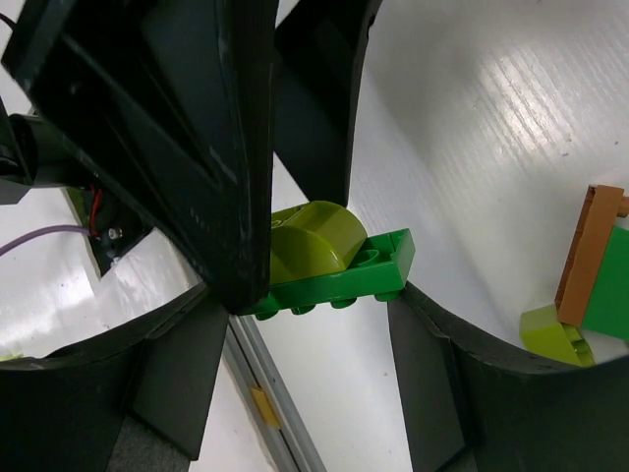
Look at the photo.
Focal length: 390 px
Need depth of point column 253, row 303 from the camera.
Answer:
The distance from the camera to point column 253, row 303 is 0.101 m.
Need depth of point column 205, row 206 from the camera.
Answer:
The distance from the camera to point column 205, row 206 is 0.090 m.
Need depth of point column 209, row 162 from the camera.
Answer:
The distance from the camera to point column 209, row 162 is 0.086 m.
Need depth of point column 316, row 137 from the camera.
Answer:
The distance from the camera to point column 316, row 137 is 0.165 m.
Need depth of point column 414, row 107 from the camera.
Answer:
The distance from the camera to point column 414, row 107 is 0.225 m.
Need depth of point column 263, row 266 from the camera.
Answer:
The distance from the camera to point column 263, row 266 is 0.100 m.
